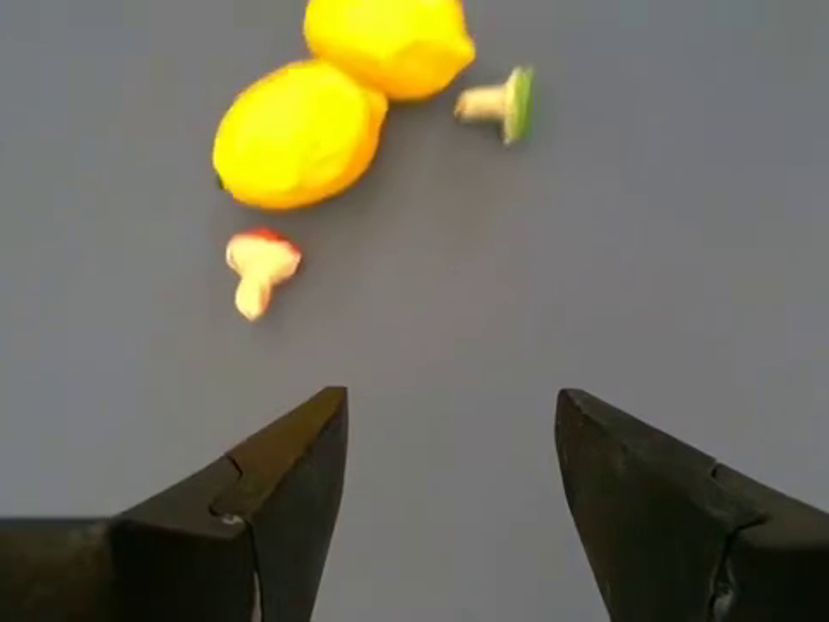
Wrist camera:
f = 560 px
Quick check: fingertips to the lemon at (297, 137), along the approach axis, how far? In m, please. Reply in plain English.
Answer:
Moving straight along its axis, the tool tip reaches the level of the lemon at (297, 137) after 0.120 m.
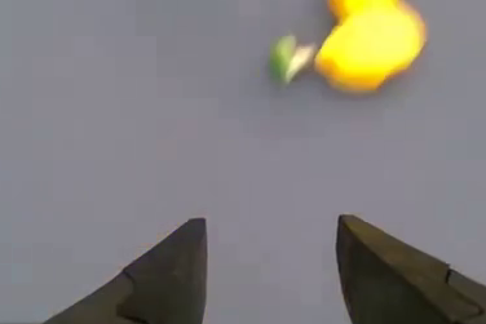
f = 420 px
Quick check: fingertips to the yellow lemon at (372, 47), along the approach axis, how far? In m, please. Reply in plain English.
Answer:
Moving straight along its axis, the tool tip reaches the level of the yellow lemon at (372, 47) after 0.183 m.
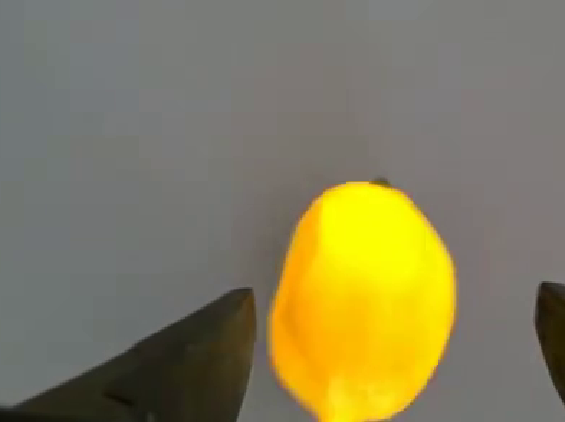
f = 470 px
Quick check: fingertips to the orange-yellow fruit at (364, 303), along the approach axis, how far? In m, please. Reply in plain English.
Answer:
Moving straight along its axis, the tool tip reaches the level of the orange-yellow fruit at (364, 303) after 0.007 m.
